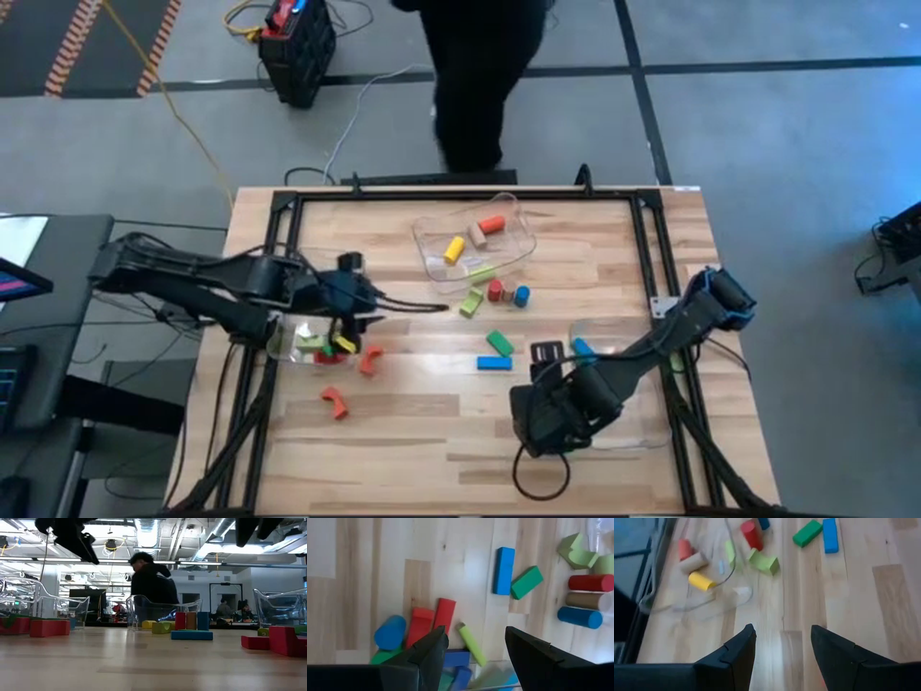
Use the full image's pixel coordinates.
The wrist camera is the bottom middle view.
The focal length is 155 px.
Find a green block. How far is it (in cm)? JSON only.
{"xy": [527, 582], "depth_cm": 26.1}
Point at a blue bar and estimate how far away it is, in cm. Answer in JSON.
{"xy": [503, 564], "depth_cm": 24.6}
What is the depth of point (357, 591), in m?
0.213
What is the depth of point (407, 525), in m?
0.218
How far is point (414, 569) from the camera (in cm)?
22.8
